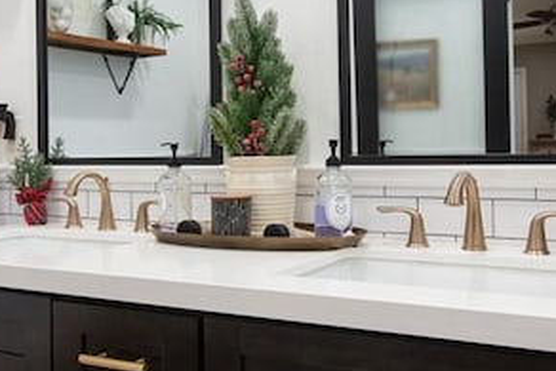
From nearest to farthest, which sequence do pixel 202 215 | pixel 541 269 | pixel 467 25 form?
pixel 541 269, pixel 467 25, pixel 202 215

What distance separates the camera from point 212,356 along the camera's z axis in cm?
110

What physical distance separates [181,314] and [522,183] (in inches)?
29.5

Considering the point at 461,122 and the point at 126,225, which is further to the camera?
the point at 126,225

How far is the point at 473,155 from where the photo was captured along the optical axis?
1.50m

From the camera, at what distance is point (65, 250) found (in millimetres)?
1620

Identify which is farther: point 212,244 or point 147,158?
point 147,158

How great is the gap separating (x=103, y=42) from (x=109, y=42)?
0.02 meters

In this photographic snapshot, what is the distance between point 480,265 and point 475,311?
43 centimetres

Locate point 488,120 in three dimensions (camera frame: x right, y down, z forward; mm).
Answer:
(443, -137, 1485)

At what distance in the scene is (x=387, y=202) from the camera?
62.7 inches

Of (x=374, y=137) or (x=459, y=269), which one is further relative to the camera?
(x=374, y=137)

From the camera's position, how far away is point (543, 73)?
4.63ft

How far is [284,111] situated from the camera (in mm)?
1615

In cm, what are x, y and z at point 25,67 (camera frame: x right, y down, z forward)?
(-76, -36, 211)

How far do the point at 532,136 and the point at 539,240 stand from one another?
0.22 m

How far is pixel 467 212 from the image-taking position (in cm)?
144

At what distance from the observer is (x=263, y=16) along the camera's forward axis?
5.59 ft

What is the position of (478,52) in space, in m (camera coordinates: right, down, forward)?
(0.42, -0.28, 1.49)

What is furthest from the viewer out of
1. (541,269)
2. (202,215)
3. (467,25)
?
(202,215)

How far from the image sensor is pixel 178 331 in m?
1.13

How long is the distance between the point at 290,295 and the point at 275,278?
0.39 ft

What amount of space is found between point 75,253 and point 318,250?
0.52 metres
